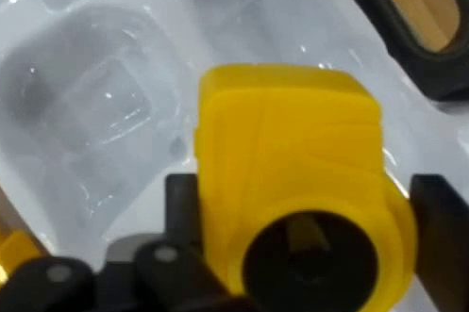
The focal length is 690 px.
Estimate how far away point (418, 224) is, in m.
0.159
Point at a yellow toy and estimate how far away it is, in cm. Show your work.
Pixel: (306, 213)
Opposite edges: (200, 213), (403, 196)
Span in the image = √((403 - 200)² + (213 - 196)²) = 204 px
Physical span ≈ 4.7 cm
Distance = focal length × physical span / span in the image = 690 × 4.7 / 204 = 15.9 cm
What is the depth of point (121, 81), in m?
0.244
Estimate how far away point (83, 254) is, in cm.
22.3
